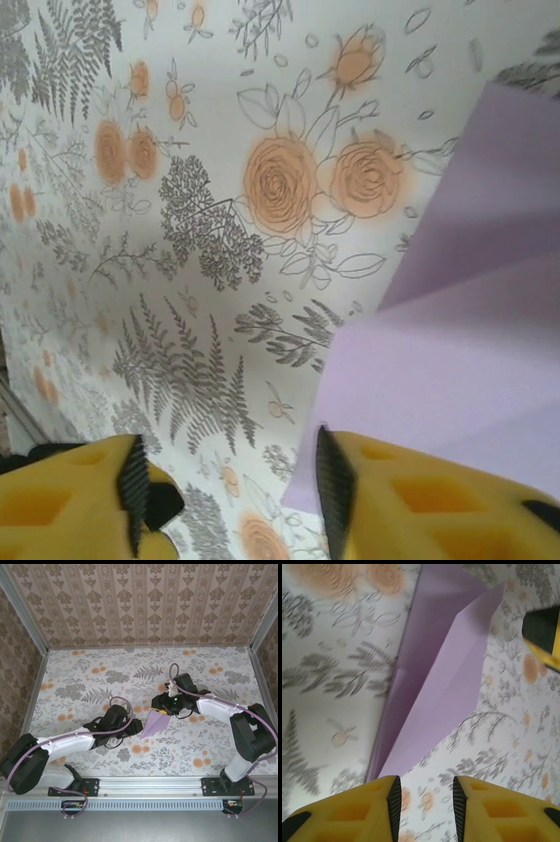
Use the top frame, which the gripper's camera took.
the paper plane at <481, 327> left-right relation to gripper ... Right
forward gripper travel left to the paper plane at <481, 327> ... 48 mm
